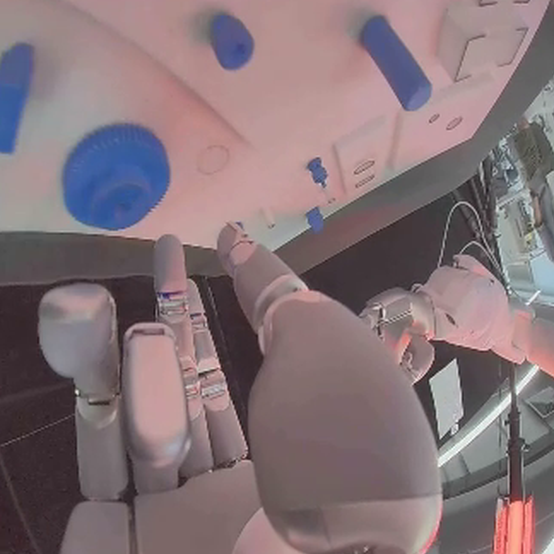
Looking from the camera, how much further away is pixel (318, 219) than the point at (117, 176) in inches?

by 8.6 inches

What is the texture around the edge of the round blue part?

Small, even teeth or ridges

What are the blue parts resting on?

The blue parts are on a pale, pinkish-white board.

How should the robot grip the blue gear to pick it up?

By its outer rim, gently

